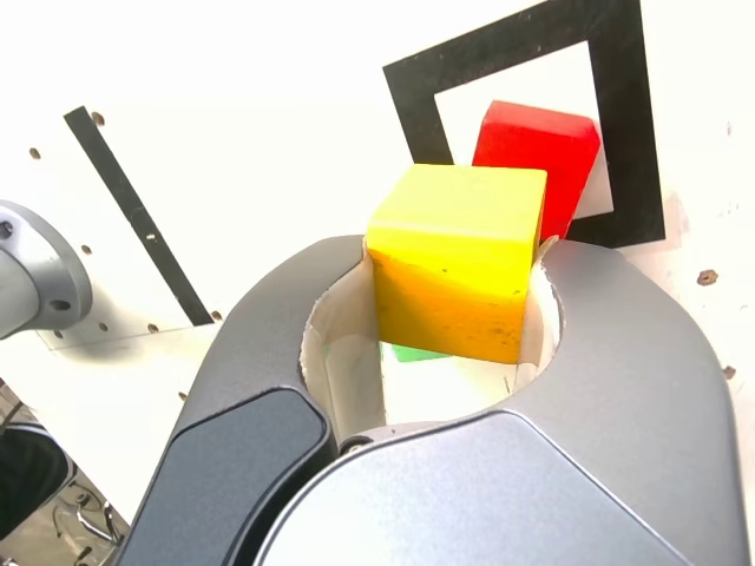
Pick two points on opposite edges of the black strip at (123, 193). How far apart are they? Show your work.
Real size ≈ 14.9 cm
Endpoints: (73, 111), (205, 324)
Size in pixels = sqrt((205 - 73)^2 + (324 - 111)^2) = 251 px
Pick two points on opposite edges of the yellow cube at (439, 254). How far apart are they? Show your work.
Real size ≈ 3.7 cm
Endpoints: (368, 244), (530, 267)
Size in pixels = sqrt((530 - 368)^2 + (267 - 244)^2) = 164 px
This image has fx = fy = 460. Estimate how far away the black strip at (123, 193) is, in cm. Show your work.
Depth = focal length * real size / size in pixels = 460 * 14.9 / 251 = 27.3 cm
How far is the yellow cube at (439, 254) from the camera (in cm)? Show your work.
Depth = focal length * real size / size in pixels = 460 * 3.7 / 164 = 10.4 cm
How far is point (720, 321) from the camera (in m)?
0.209
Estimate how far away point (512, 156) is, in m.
0.163
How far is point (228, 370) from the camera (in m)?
0.081
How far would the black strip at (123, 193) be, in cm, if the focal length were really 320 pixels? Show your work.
Depth = focal length * real size / size in pixels = 320 * 14.9 / 251 = 19.0 cm
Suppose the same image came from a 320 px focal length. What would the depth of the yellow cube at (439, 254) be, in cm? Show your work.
Depth = focal length * real size / size in pixels = 320 * 3.7 / 164 = 7.2 cm
